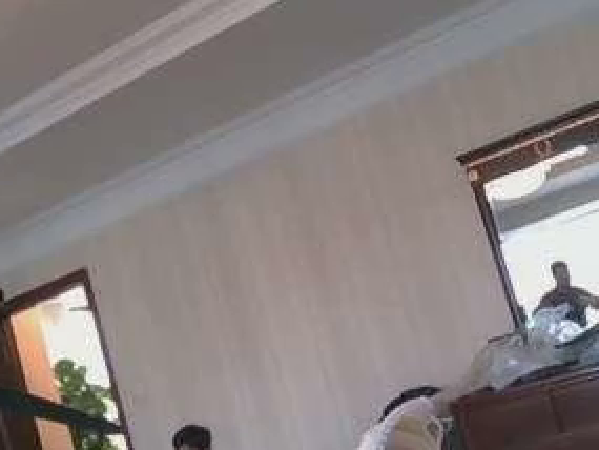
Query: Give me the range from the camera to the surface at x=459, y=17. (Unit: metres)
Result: 3.739
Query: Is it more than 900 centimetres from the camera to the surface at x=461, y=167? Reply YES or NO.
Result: NO
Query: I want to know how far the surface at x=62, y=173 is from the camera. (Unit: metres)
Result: 4.368
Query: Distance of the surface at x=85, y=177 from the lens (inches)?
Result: 177.7
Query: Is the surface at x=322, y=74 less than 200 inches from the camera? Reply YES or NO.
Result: YES
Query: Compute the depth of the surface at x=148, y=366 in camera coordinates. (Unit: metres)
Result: 4.700
